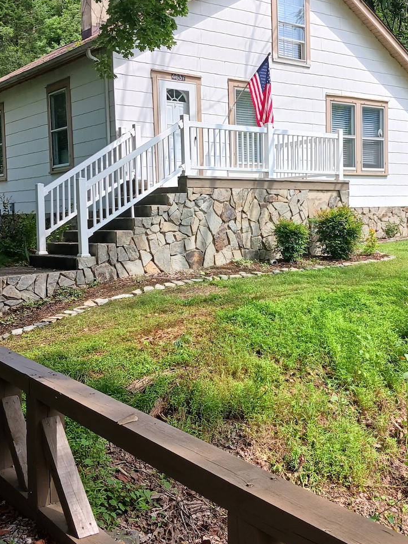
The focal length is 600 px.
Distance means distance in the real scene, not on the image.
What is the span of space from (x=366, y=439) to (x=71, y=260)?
551 cm

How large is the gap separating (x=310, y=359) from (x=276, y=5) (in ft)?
31.1

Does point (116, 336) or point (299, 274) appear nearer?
point (116, 336)

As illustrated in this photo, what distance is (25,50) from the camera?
80.7ft

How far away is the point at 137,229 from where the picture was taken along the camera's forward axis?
9.33m

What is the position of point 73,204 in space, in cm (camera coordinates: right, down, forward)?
(-202, -107, 949)

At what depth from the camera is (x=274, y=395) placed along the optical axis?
4835mm

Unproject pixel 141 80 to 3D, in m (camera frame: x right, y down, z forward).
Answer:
(-1.10, -3.42, 10.63)

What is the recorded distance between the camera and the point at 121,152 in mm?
9971

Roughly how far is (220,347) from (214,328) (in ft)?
1.71

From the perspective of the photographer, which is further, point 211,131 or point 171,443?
point 211,131

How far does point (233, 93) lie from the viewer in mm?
11874

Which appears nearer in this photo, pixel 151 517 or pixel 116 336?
pixel 151 517

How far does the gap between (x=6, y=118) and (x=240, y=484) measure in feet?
45.3

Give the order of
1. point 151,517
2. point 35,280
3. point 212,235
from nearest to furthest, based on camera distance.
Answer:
1. point 151,517
2. point 35,280
3. point 212,235

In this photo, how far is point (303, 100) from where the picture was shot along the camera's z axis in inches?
503

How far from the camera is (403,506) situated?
4.07 meters

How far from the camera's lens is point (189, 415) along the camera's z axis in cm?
463

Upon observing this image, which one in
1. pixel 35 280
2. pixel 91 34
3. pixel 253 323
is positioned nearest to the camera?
pixel 253 323

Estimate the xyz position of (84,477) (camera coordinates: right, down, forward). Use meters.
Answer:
(-0.73, 1.26, 3.81)

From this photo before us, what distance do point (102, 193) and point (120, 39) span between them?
3.22 meters

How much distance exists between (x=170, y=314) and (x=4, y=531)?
151 inches

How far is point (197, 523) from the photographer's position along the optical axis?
12.3ft
